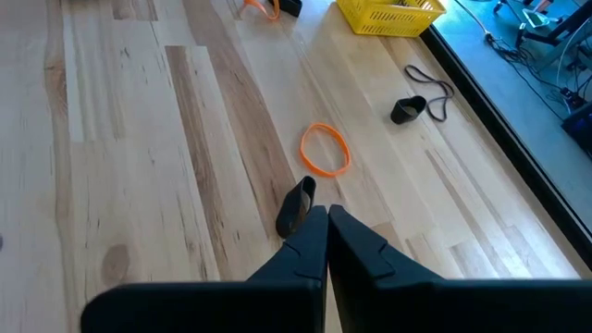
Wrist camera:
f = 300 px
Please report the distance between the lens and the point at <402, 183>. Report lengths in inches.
About 12.9 inches.
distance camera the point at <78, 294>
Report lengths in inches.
About 7.6 inches.
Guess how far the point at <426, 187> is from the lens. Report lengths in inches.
About 13.3 inches.
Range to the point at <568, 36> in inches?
About 101.3 inches.
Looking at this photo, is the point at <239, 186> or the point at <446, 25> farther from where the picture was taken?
The point at <446, 25>.
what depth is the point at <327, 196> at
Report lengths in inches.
About 11.4 inches.
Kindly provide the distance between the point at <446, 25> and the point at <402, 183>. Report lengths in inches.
About 108.6 inches.
